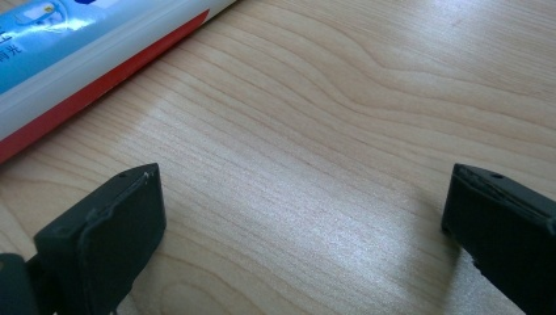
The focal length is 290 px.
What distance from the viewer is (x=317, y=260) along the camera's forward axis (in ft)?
0.306

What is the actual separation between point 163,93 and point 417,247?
0.379 feet

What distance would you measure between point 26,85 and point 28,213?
44 mm

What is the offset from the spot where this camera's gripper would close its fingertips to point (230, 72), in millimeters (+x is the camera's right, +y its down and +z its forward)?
(-30, -44, 15)

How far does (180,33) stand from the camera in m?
0.127

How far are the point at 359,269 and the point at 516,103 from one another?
100mm

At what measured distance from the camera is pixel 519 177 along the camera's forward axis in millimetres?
106

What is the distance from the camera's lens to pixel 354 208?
101 mm

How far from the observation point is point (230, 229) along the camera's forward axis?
0.321 ft

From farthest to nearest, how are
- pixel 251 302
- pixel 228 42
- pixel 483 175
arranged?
pixel 228 42 → pixel 251 302 → pixel 483 175

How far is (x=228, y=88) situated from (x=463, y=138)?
99 millimetres

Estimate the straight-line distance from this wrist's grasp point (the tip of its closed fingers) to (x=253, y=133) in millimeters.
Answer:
24

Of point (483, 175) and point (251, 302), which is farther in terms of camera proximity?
point (251, 302)

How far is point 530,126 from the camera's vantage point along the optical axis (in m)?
0.115

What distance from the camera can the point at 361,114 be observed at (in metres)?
0.118

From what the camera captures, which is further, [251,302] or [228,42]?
[228,42]

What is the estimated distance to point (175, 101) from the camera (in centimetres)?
12.1

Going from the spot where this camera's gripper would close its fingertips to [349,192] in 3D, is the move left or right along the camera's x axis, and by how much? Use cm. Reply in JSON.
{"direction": "right", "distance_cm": 1.7}

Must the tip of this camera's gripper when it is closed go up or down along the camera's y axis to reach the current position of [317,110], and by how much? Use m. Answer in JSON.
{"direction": "up", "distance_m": 0.026}

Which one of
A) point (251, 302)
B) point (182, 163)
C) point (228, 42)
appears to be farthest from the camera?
point (228, 42)

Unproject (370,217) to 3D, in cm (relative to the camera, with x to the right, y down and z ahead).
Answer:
(3.2, 2.1, 9.9)

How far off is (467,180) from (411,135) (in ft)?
0.155

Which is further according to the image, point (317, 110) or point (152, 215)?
point (317, 110)

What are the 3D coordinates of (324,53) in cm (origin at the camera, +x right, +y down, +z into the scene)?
(2.2, -4.9, 13.3)

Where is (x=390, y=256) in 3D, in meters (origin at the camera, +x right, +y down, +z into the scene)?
(0.037, 0.033, 0.094)

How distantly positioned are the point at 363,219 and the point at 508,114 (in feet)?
0.260

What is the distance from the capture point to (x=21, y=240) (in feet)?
0.314
